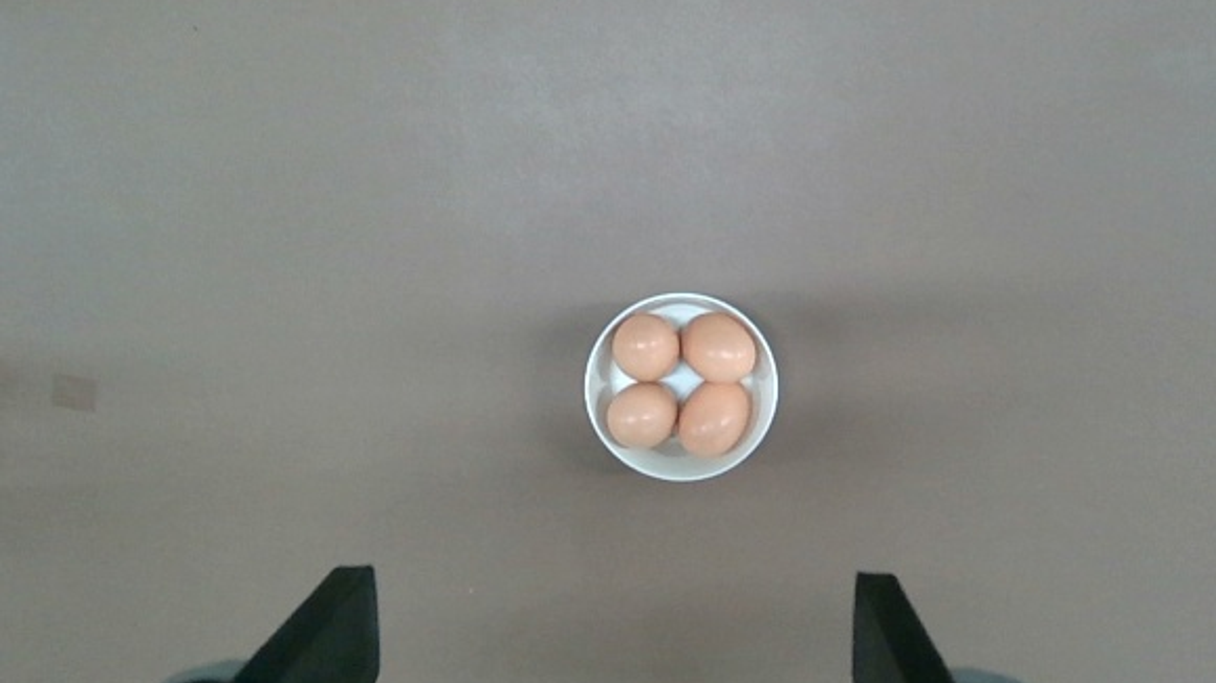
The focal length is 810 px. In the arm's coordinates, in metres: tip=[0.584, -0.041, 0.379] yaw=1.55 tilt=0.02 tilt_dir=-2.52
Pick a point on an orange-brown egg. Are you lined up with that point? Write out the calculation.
Orange-brown egg: pixel (640, 415)
Spot straight below the gripper: (659, 337)
Gap right in the picture ≈ -0.013 m
Gap up in the picture ≈ -0.049 m
Picture right, in the arm's axes = (cos(yaw), sin(yaw)) = (cos(1.55), sin(1.55)) = (0.021, 1.000)
Picture up, in the arm's axes = (-sin(yaw), cos(yaw)) = (-1.000, 0.021)
Move = gap right × picture right + gap up × picture up = -0.013 × (0.021, 1.000) + (-0.049) × (-1.000, 0.021) = (0.049, -0.014) m
Goal = tip + move = (0.584, -0.041) + (0.049, -0.014) = (0.633, -0.055) m
Length of the move = √(0.049² + (-0.014)²) = 0.051 m
Lined up (within 0.02 m)? 0.051 ≥ 0.02, so no
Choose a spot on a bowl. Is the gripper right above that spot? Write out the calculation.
Bowl: pixel (667, 459)
Spot straight below the gripper: (659, 337)
Gap right in the picture ≈ 0.004 m
Gap up in the picture ≈ -0.082 m
Picture right, in the arm's axes = (cos(yaw), sin(yaw)) = (cos(1.55), sin(1.55)) = (0.021, 1.000)
Picture up, in the arm's axes = (-sin(yaw), cos(yaw)) = (-1.000, 0.021)
Move = gap right × picture right + gap up × picture up = 0.004 × (0.021, 1.000) + (-0.082) × (-1.000, 0.021) = (0.082, 0.002) m
Goal = tip + move = (0.584, -0.041) + (0.082, 0.002) = (0.666, -0.039) m
Length of the move = √(0.082² + 0.002²) = 0.082 m
Lined up (within 0.02 m)? 0.082 ≥ 0.02, so no
